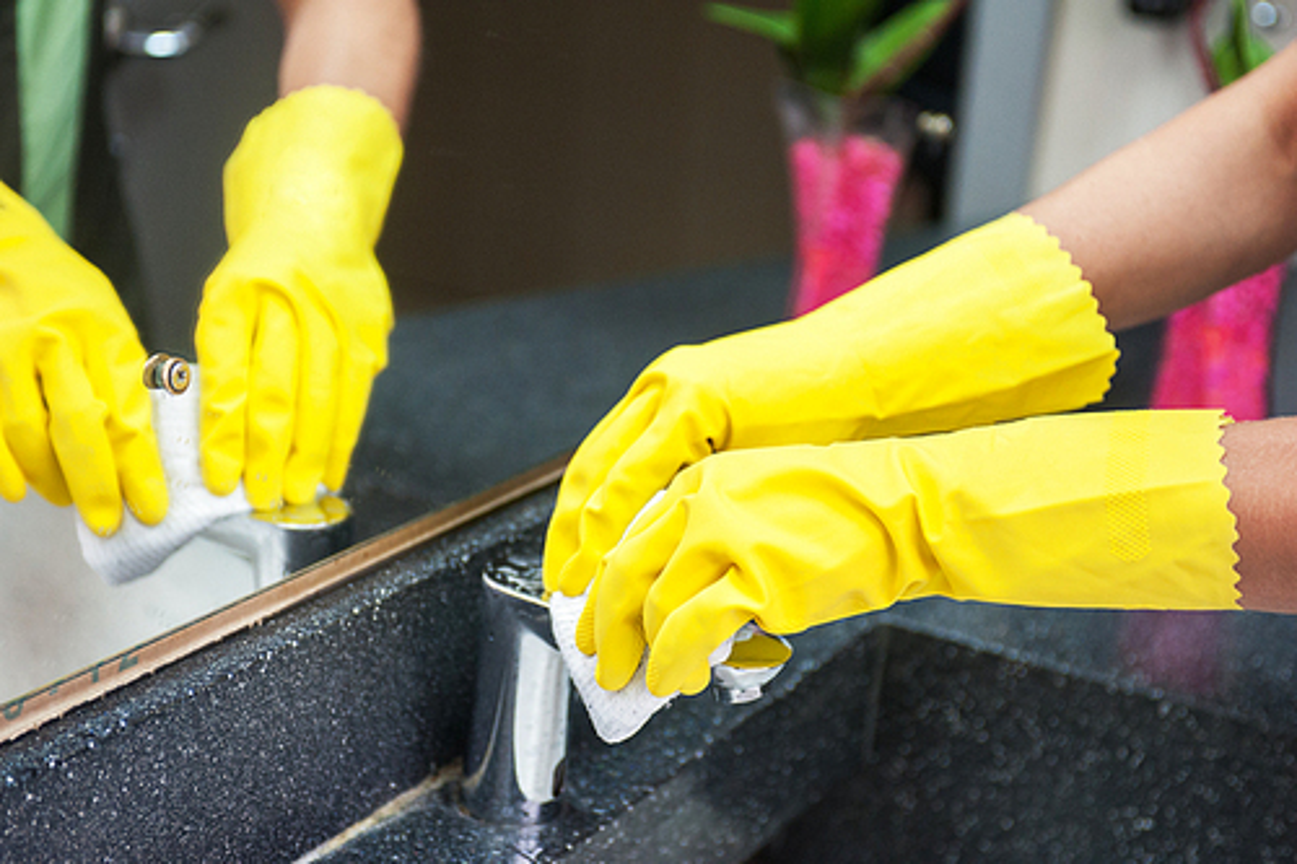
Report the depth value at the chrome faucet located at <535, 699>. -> Roughly 31 inches
